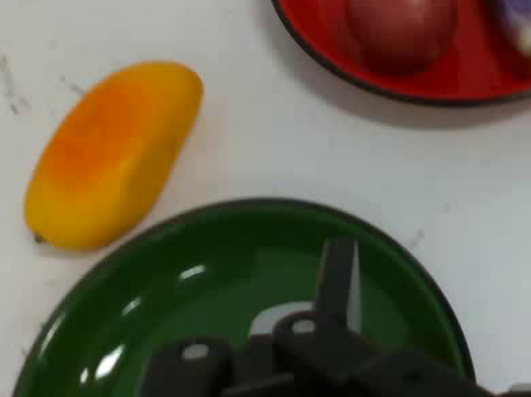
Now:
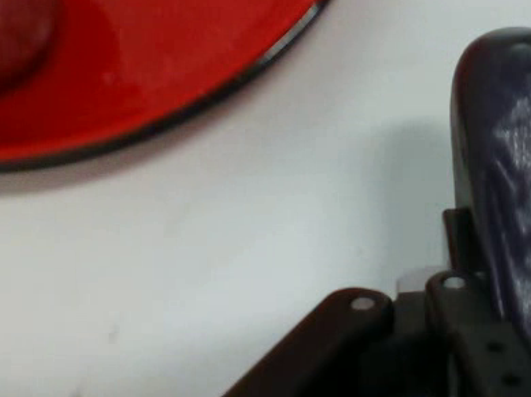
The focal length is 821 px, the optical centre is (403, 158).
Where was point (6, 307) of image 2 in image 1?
[391, 182]
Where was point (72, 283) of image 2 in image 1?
[429, 177]
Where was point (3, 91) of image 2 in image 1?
[409, 73]
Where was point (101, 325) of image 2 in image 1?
[442, 202]
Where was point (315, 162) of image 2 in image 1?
out of view
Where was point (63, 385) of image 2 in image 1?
[417, 227]
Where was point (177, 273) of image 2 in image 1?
[488, 185]
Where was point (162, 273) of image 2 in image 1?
[479, 183]
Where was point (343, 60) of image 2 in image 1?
out of view
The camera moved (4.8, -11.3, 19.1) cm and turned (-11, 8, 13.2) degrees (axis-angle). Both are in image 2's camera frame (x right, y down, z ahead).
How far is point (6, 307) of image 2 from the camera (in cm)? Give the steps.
Same point in image 1: (391, 182)
Lens distortion: small
Without the rotation = (391, 182) rotated by (11, -8, -13.2) degrees = (263, 39)
Shift in y = 39 - 307 = -268 px
Pixels from centre = 39 - 158 = -119 px
Depth = (focal length * move down - pixels from centre * move ahead) / shift = (821 * (-11.3) - (-119) * 19.1) / (-268) = (-9277.3 - (-2272.9)) / (-268) = -7004.4 / (-268) = 26.1 cm
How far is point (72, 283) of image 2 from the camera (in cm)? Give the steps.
Same point in image 1: (429, 177)
Lens distortion: small
Without the rotation = (429, 177) rotated by (11, -8, -13.2) degrees = (300, 26)
Shift in y = 26 - 283 = -257 px
Pixels from centre = 26 - 158 = -132 px
Depth = (focal length * move down - pixels from centre * move ahead) / shift = (821 * (-11.3) - (-132) * 19.1) / (-257) = (-9277.3 - (-2521.2)) / (-257) = -6756.1 / (-257) = 26.3 cm
